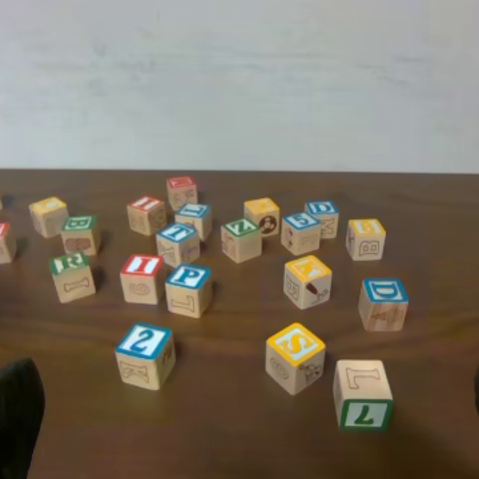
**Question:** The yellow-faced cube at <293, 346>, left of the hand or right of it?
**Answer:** right

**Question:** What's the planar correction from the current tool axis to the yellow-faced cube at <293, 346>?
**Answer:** 2.4 cm right / 11.0 cm down

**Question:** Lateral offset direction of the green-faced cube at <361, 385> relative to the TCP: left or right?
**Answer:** right

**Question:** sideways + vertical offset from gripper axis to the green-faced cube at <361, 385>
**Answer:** 6.3 cm right / 11.7 cm down

